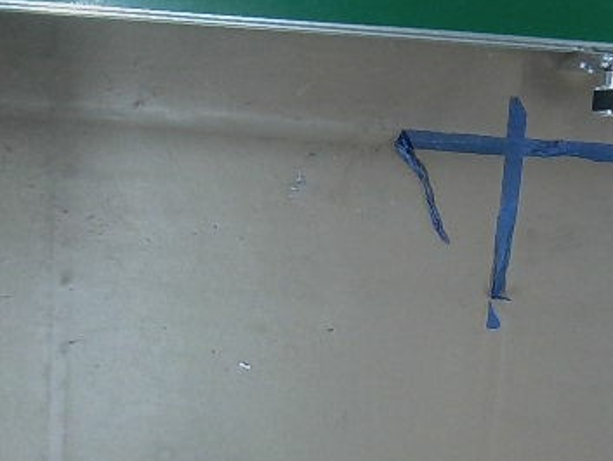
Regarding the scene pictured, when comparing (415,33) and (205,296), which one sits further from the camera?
(205,296)

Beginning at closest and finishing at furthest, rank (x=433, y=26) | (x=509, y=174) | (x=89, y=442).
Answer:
(x=433, y=26)
(x=509, y=174)
(x=89, y=442)

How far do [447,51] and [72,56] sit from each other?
204mm

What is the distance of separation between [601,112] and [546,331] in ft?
0.416

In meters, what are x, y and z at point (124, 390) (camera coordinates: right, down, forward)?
(-0.105, 0.092, 0.474)

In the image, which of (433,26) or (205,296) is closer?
(433,26)

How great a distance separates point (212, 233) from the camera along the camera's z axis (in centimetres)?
46.2

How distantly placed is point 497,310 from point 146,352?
0.202 m

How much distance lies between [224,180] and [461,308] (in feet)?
0.493

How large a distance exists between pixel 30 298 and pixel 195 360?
99mm

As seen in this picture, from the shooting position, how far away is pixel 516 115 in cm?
43.9

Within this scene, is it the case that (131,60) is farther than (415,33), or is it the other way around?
(131,60)

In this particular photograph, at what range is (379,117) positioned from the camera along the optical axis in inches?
17.60

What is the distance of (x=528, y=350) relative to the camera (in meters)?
0.446

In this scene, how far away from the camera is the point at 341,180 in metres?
0.452

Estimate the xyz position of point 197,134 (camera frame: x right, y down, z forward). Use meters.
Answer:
(-0.059, -0.052, 0.459)

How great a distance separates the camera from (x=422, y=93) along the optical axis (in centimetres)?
44.4

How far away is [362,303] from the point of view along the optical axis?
45.5 centimetres

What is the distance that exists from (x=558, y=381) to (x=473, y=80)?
176 mm

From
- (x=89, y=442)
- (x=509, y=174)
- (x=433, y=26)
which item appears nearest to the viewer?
(x=433, y=26)

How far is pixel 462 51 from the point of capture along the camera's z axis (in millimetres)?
440

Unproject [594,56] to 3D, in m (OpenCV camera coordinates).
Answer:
(0.139, -0.084, 0.385)

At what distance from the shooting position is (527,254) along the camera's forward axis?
1.453 ft
